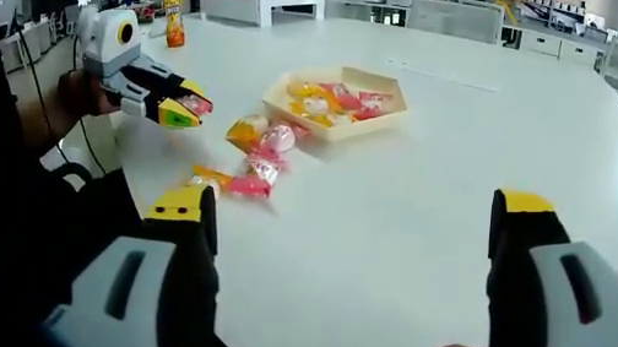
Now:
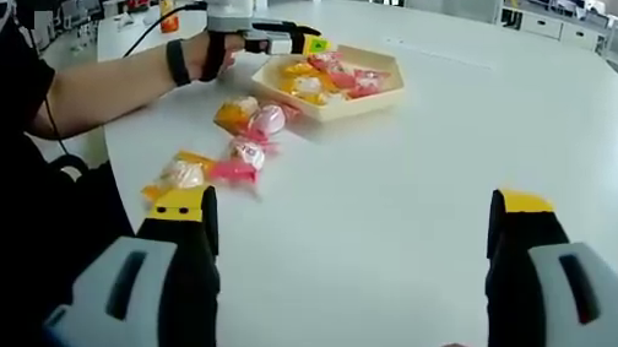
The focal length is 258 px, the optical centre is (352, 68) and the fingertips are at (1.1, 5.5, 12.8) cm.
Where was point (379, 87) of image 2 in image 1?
[383, 109]
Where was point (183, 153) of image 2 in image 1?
[198, 168]
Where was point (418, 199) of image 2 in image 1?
[420, 213]
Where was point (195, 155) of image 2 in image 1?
[210, 170]
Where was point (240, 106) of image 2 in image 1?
[252, 125]
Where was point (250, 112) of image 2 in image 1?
[262, 131]
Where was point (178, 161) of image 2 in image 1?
[194, 176]
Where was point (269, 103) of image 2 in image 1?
[279, 123]
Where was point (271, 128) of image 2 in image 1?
[282, 146]
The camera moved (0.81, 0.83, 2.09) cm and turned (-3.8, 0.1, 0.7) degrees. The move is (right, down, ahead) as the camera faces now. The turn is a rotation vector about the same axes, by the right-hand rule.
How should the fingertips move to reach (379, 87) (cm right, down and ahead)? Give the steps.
In image 1: (383, 109)
Lens distortion: small
Corrected for the turn = (383, 109) rotated by (3.8, -0.1, -0.7) degrees = (383, 91)
Parallax in x = 383 − 379 = 4 px, too small to triangulate
Depth ≈ 32.5 cm
Right of the camera = (x − centre x) × depth ÷ focal length = (379 − 352) × 32.5 ÷ 258 = 3.4 cm
Down from the camera = (y − centre y) × depth ÷ focal length = (87 − 68) × 32.5 ÷ 258 = 2.4 cm
Offset = (right, down, depth) − fingertips = (3.4, 2.4, 32.5) − (1.1, 5.5, 12.8) = (2.3, -3.1, 19.7) cm
Between the fingers? no
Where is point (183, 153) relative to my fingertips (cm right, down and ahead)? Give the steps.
In image 1: (198, 168)
Lens distortion: too large to triangulate
Depth ≈ 20.0 cm
Right of the camera ≈ -16.3 cm
Down from the camera ≈ 8.2 cm
Offset = (right, down, depth) − fingertips = (-16.3, 8.2, 20.0) − (1.1, 5.5, 12.8) = (-17.4, 2.7, 7.2) cm
Between the fingers? no
